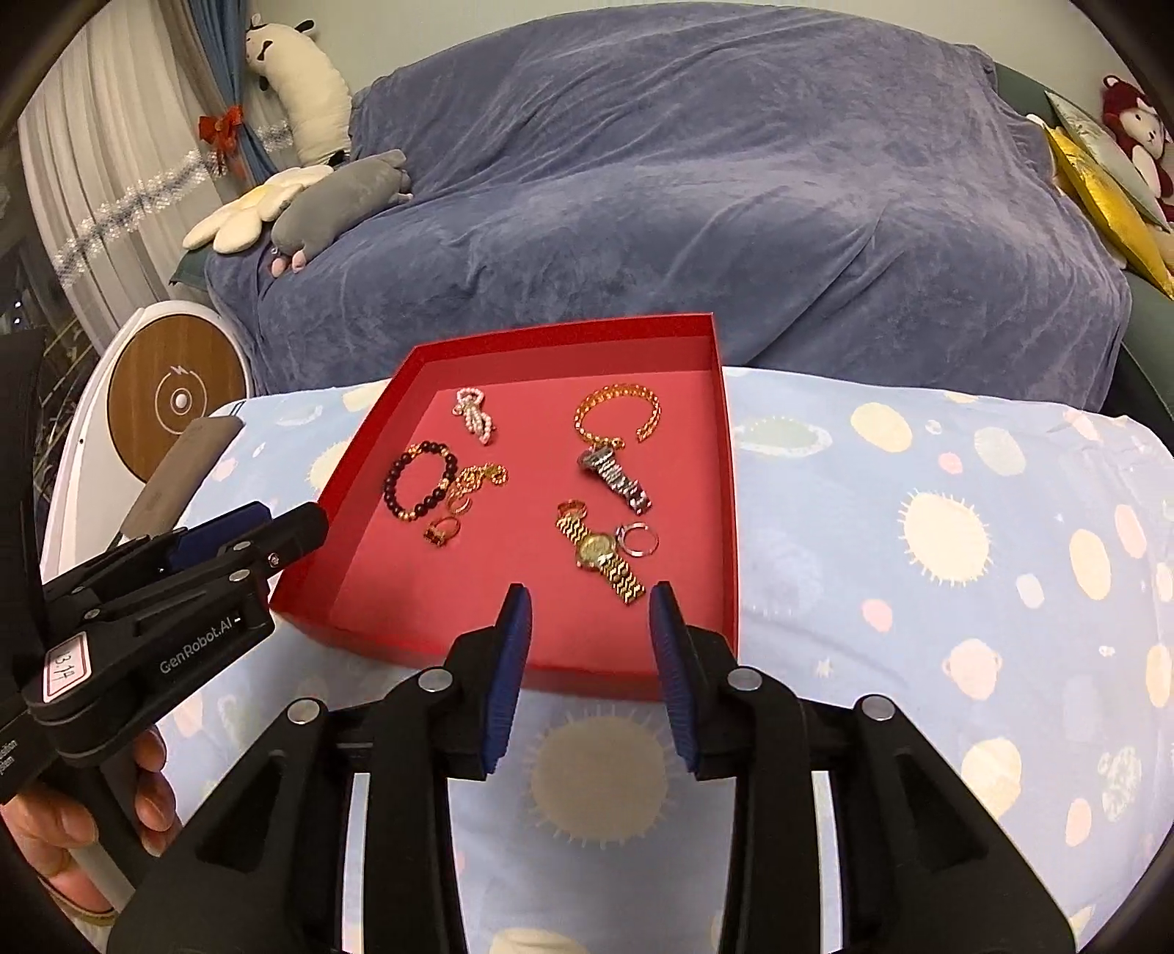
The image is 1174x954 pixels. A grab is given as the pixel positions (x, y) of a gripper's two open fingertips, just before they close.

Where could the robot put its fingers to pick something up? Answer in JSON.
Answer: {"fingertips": [[583, 508], [643, 457]]}

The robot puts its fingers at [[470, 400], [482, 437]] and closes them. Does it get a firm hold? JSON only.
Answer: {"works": false, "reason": "too_narrow"}

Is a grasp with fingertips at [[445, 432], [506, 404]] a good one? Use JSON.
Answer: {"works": true}

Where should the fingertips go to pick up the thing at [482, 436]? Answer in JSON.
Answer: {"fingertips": [[453, 426], [497, 408]]}

